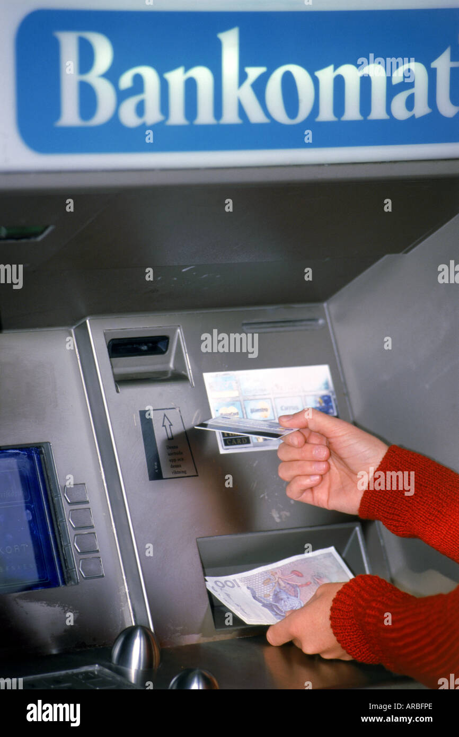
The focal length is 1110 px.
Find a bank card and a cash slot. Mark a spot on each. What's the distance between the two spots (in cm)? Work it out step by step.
Bank card: at (245, 427), depth ≈ 99.6 cm
Cash slot: at (271, 552), depth ≈ 106.2 cm
Difference across the image ≈ 12.6 cm
Depth difference = 106.2 - 99.6 = 6.6 cm
Total distance = √(difference across the image² + depth difference²) = √(12.6² + 6.6²) = 14.2 cm
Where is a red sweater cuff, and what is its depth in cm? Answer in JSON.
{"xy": [362, 612], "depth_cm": 91.4}
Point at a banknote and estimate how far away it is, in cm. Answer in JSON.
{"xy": [277, 585], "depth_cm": 103.4}
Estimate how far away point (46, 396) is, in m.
1.034
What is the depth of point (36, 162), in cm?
79.0
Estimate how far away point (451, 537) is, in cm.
93.9
